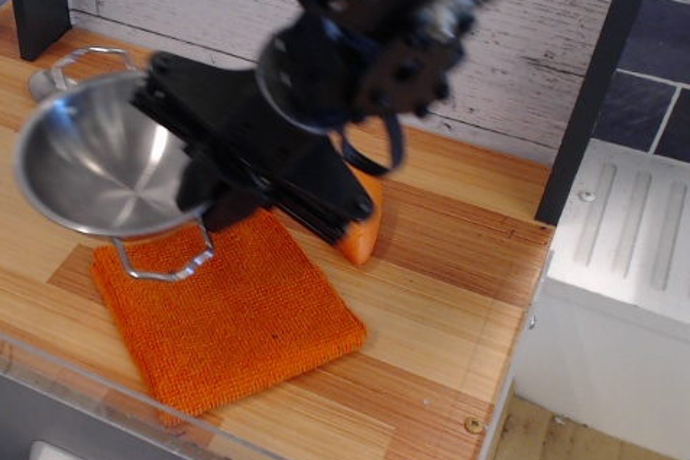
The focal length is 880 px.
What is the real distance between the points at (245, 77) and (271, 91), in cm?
5.7
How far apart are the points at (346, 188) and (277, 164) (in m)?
0.032
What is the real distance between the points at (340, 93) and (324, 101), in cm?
0.6
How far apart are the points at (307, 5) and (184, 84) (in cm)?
12.8
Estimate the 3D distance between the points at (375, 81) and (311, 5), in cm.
5.5
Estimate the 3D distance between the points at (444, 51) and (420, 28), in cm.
2.4
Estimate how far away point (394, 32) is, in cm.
22.9
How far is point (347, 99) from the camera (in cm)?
28.2
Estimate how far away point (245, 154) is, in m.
0.330
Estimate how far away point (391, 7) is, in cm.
21.6
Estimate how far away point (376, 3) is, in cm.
21.3
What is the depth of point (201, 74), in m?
0.336
